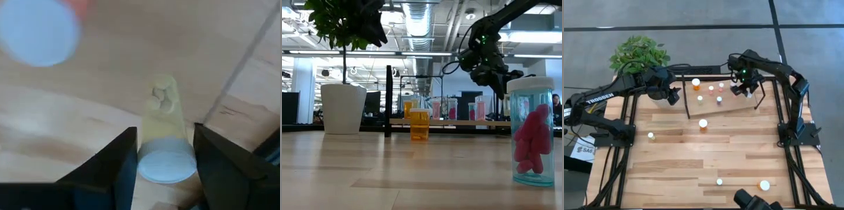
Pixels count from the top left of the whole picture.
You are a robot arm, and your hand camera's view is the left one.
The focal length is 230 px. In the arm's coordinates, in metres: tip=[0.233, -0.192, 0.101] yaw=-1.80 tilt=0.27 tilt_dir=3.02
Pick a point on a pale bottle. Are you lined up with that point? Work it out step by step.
Pale bottle: at (163, 110)
Spot straight below the gripper: (166, 136)
Offset right in the image ≈ -0.002 m
Offset up in the image ≈ 0.012 m
Image right, in the arm's axes = (cos(yaw), sin(yaw)) = (cos(-1.80), sin(-1.80)) = (-0.227, -0.974)
Image up, in the arm's axes = (-sin(yaw), cos(yaw)) = (0.974, -0.227)
Move = offset right · image right + offset up · image up = -0.002 · (-0.227, -0.974) + 0.012 · (0.974, -0.227) = (0.012, -0.001) m
New position = tip + move = (0.233, -0.192) + (0.012, -0.001) = (0.245, -0.193) m
Length of the move = √(0.012² + (-0.001)²) = 0.012 m
Lined up (within 0.02 m)? 0.012 < 0.02, so yes
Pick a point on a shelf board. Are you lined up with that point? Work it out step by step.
Shelf board: at (93, 116)
Spot straight below the gripper: (166, 136)
Offset right in the image ≈ -0.063 m
Offset up in the image ≈ -0.083 m (as if seen from straight overhead; perspective puts the point's pixel above the landing spot)
Image right, in the arm's axes = (cos(yaw), sin(yaw)) = (cos(-1.80), sin(-1.80)) = (-0.227, -0.974)
Image up, in the arm's axes = (-sin(yaw), cos(yaw)) = (0.974, -0.227)
Move = offset right · image right + offset up · image up = -0.063 · (-0.227, -0.974) + (-0.083) · (0.974, -0.227) = (-0.067, 0.080) m
New position = tip + move = (0.233, -0.192) + (-0.067, 0.080) = (0.166, -0.112) m
Length of the move = √((-0.067)² + 0.080²) = 0.104 m
Lined up (within 0.02 m)? 0.104 ≥ 0.02, so no
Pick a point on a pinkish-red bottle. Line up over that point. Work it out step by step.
Pinkish-red bottle: at (38, 22)
Spot straight below the gripper: (166, 136)
Offset right in the image ≈ -0.047 m
Offset up in the image ≈ 0.055 m
Image right, in the arm's axes = (cos(yaw), sin(yaw)) = (cos(-1.80), sin(-1.80)) = (-0.227, -0.974)
Image up, in the arm's axes = (-sin(yaw), cos(yaw)) = (0.974, -0.227)
Move = offset right · image right + offset up · image up = -0.047 · (-0.227, -0.974) + 0.055 · (0.974, -0.227) = (0.064, 0.033) m
New position = tip + move = (0.233, -0.192) + (0.064, 0.033) = (0.297, -0.159) m
Length of the move = √(0.064² + 0.033²) = 0.072 m
Already lined up (within 0.02 m)? 0.072 ≥ 0.02, so no
